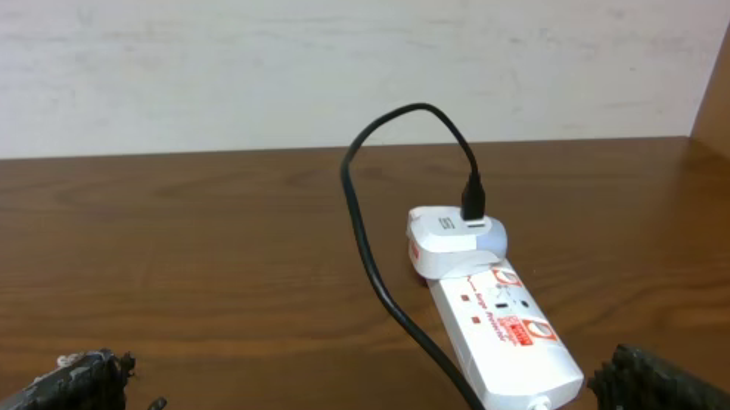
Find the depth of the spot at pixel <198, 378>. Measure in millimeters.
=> 299
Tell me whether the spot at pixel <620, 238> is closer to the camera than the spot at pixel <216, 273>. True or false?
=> false
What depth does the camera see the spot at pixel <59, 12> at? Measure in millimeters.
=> 510
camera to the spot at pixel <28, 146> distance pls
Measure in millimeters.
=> 573
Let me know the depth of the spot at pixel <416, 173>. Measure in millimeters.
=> 557
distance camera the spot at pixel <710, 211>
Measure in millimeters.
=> 506
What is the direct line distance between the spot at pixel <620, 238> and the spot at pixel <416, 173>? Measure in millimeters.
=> 219
